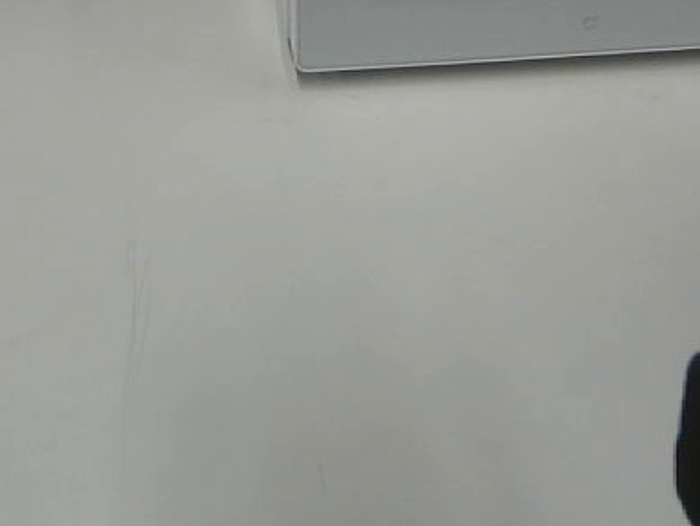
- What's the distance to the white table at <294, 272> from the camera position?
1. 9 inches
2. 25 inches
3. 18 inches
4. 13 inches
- 3.
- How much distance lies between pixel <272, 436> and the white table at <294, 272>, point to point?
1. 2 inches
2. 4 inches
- 2.
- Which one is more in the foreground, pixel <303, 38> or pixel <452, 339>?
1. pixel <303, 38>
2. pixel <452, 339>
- 2.
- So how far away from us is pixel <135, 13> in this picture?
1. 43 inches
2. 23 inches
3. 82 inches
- 2.
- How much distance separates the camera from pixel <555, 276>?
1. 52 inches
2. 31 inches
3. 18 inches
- 3.
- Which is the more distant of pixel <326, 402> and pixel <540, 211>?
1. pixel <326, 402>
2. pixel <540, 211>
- 2.
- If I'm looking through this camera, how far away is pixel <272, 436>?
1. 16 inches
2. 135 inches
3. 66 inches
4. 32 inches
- 1.
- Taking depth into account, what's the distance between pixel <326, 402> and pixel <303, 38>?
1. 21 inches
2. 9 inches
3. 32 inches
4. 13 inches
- 2.
